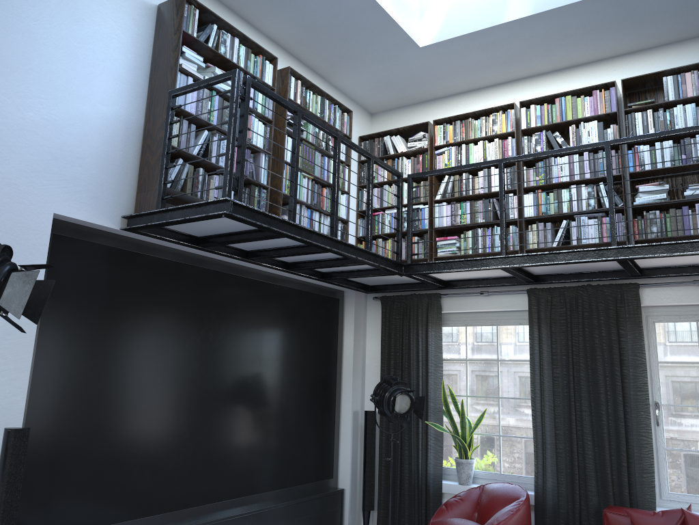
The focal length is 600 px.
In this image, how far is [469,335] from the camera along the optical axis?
6.01 m

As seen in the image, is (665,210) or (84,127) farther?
(665,210)

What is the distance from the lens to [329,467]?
588 cm

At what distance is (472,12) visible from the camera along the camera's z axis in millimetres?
5373

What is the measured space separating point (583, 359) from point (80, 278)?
400 centimetres

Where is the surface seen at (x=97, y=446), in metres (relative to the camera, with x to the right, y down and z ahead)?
(-1.59, 1.31, 3.82)

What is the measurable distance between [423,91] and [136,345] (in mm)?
3959

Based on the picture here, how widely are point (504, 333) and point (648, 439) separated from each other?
1.51 metres

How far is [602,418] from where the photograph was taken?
4955 mm

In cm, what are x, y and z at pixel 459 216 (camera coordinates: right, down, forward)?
(107, -21, 589)

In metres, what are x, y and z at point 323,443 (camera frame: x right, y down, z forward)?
(-0.25, 1.99, 5.84)

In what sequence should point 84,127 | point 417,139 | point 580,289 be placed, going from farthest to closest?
point 417,139 > point 580,289 > point 84,127

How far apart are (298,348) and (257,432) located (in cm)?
89

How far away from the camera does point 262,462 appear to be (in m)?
5.09

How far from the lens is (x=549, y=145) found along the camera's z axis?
5.69 m

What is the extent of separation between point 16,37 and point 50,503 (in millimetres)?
2715

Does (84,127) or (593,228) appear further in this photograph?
(593,228)

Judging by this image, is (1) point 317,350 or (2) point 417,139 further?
(2) point 417,139

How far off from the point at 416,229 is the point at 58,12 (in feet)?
12.0

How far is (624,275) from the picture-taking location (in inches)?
203

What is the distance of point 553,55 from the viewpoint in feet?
18.6

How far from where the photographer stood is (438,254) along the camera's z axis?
5899mm

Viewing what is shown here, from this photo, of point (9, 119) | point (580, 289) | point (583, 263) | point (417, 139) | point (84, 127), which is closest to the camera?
point (9, 119)
